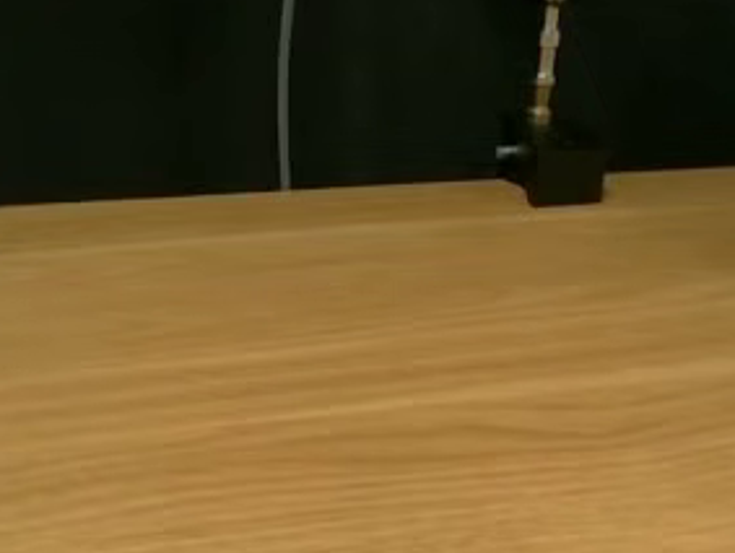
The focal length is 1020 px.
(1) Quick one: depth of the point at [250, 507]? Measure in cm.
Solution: 34.8 centimeters
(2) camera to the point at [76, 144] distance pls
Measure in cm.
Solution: 65.8 centimeters
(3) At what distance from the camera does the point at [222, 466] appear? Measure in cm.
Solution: 36.8 centimeters
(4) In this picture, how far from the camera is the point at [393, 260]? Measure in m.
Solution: 0.536 meters
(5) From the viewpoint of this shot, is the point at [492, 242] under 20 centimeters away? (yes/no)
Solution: no
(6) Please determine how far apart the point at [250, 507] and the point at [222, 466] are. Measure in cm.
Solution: 2.6 centimeters
